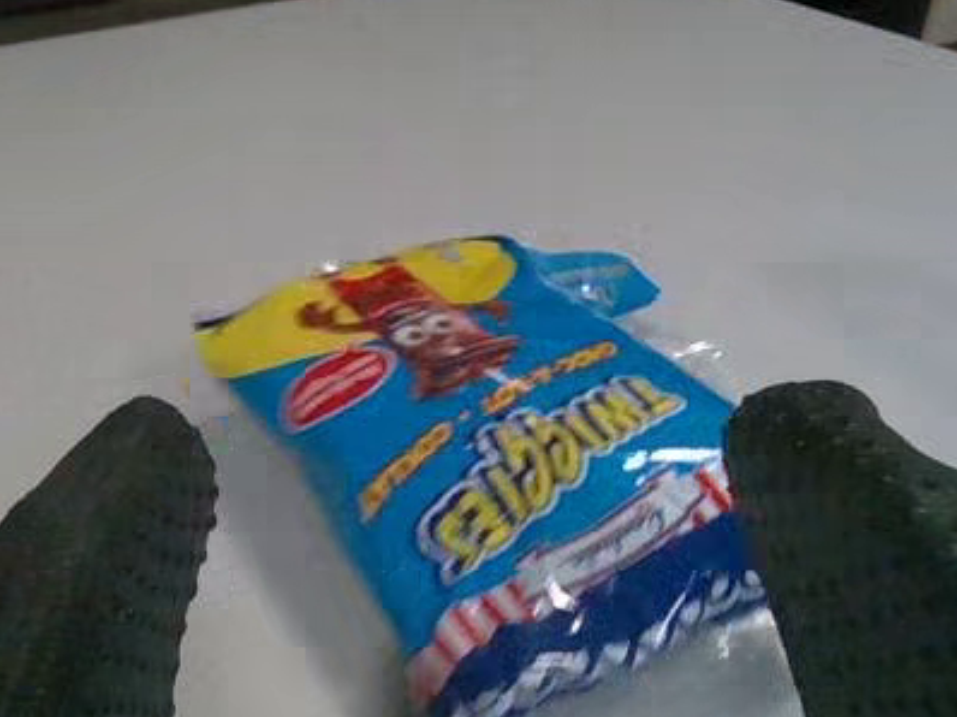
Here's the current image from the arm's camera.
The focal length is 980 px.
the snack packet located at column 515, row 467 real width	0.090 metres
